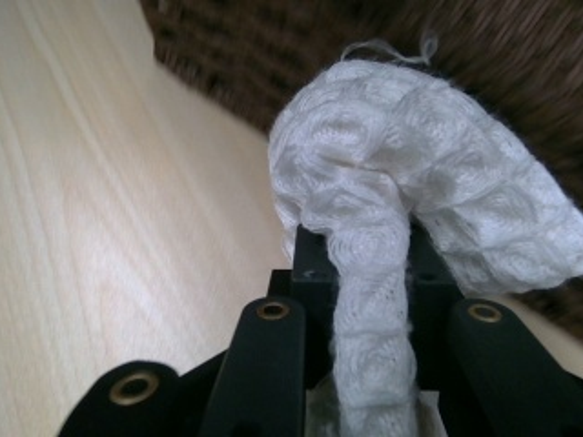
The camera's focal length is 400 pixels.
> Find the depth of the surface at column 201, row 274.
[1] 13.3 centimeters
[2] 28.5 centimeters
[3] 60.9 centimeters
1
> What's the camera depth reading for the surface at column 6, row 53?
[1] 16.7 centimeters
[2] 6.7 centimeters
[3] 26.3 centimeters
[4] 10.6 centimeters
1
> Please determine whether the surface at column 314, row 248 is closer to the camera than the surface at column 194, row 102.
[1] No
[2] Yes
2
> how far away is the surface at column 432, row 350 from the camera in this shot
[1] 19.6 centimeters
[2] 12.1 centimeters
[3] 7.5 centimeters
3
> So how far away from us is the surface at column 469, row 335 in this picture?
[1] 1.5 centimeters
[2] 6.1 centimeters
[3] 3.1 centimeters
2
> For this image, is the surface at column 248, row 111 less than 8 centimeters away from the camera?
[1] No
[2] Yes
1
